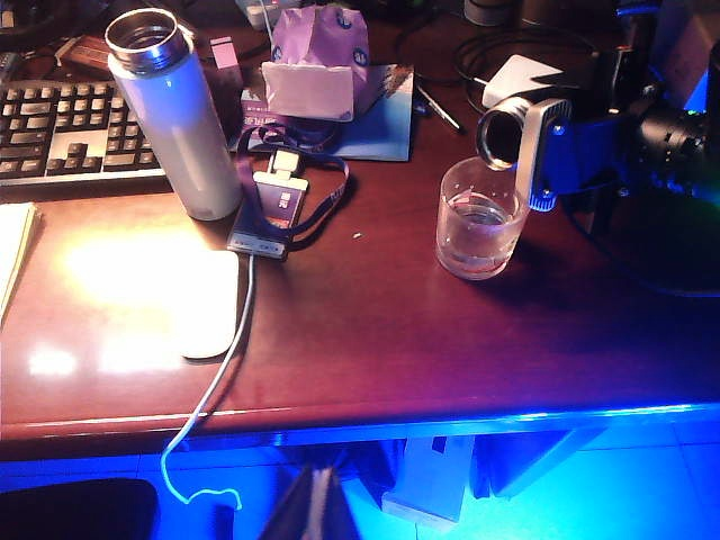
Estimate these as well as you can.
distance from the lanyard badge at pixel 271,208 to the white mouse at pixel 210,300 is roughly 11.8 cm
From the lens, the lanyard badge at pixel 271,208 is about 53.7 cm away.
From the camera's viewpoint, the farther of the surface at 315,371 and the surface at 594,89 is the surface at 315,371.
